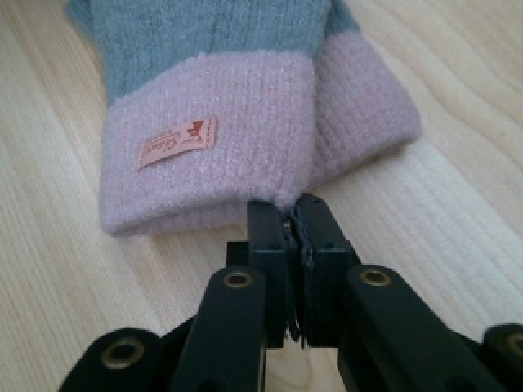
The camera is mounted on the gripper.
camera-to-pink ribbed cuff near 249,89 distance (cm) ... 12
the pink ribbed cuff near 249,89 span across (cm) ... 7
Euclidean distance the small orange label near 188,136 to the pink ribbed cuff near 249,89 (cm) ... 3
